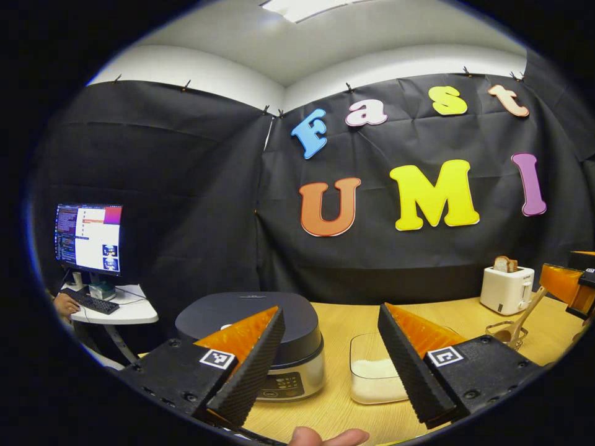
How far is the spot at (274, 136) to the spot at (316, 129)? Report lengths in cm. Leave out the unit.
32.6

How far is the spot at (444, 231) from where the picture was taken? Report lengths in cm. Leave out the unit.
55.3

Any idea how far the spot at (388, 183) is from the spot at (444, 231)? Report lengths in cm. Leave out the unit.
30.6

Tell me if the spot at (388, 183) is nearer to the camera than 30 centimeters.
No

Tell me how far into the scene the spot at (312, 177) sits, measured from the camera. Report lengths in cm. Leave out the unit.
94.4

Can you measure the spot at (463, 277) to the spot at (229, 358)? Report lengths in cm. Leave out the unit.
77.2

